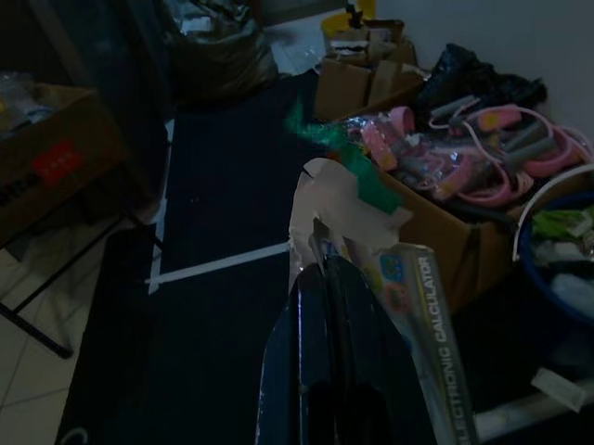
Question: What's the distance between the flat calculator package @ (419, 324) and the spot at (31, 93) in cm? Answer in JSON.
Answer: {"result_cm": 110.6}

Question: depth from camera for the flat calculator package @ (419, 324)
(in cm) Answer in JSON.
Answer: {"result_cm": 13.3}

Question: Find the distance between the spot at (184, 282) and the camera. (in cm) Answer in JSON.
Answer: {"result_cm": 108.2}

